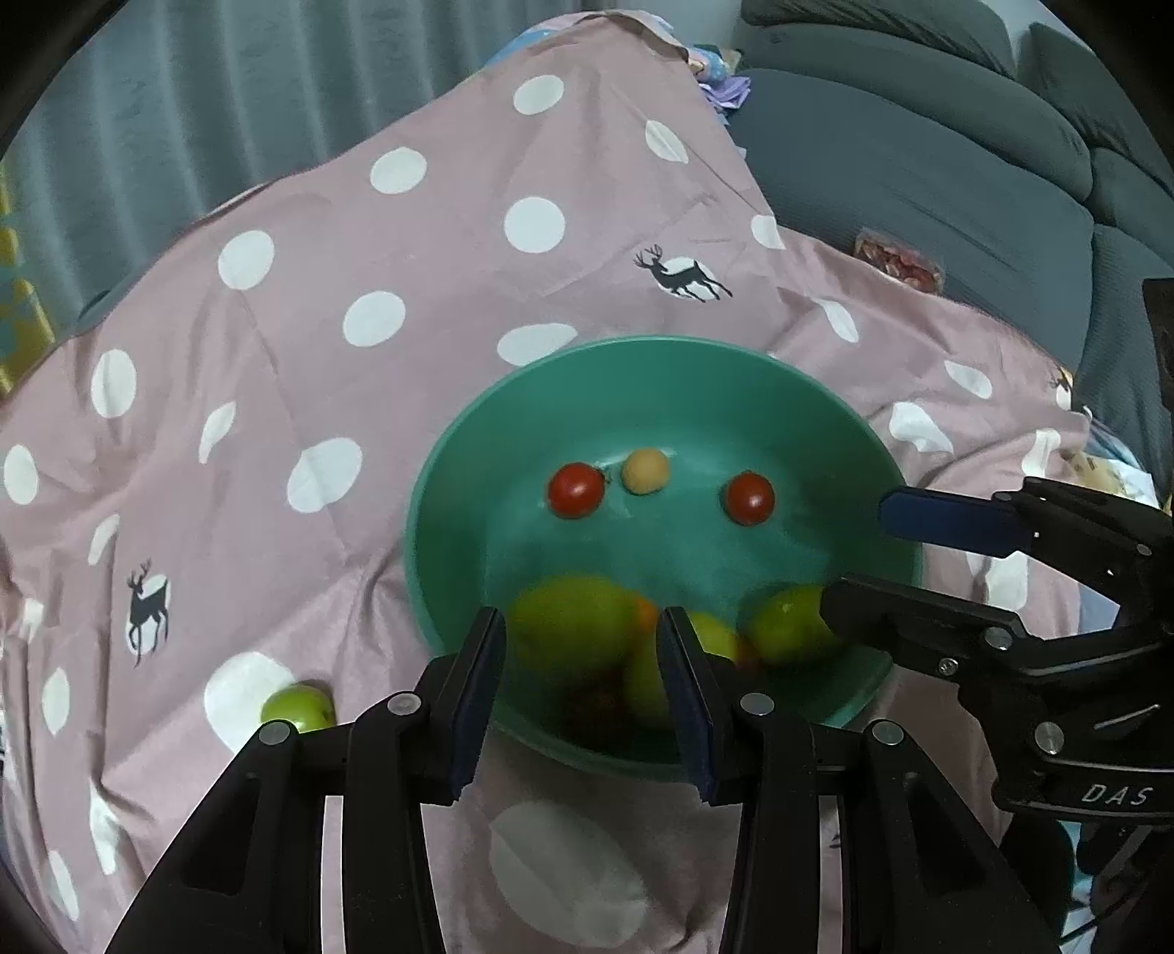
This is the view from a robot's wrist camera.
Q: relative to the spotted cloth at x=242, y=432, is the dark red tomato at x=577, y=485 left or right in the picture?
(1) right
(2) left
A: 1
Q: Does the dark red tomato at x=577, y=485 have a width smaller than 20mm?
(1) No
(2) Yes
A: 1
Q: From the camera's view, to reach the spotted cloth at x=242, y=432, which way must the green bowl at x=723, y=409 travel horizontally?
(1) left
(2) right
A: 1
